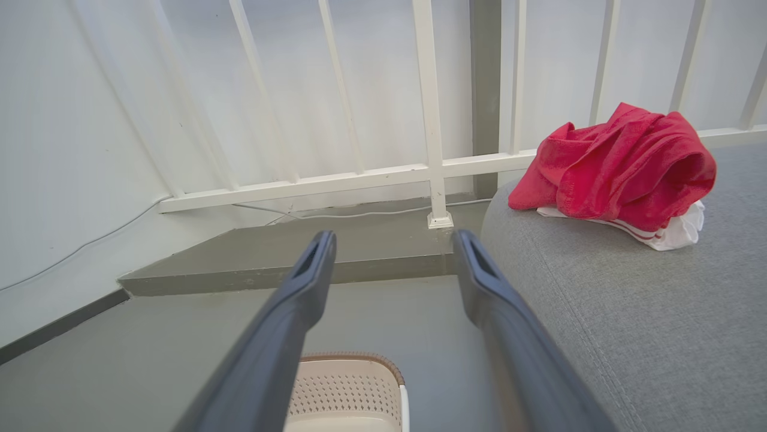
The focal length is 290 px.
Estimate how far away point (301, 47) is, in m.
0.889
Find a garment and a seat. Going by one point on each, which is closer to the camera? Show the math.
Garment: at (616, 164), depth ≈ 26.7 cm
Seat: at (647, 318), depth ≈ 22.9 cm
Compare the depths: 22.9 < 26.7
Closer to the camera: seat
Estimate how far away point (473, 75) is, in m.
0.856
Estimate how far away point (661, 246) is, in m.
0.270
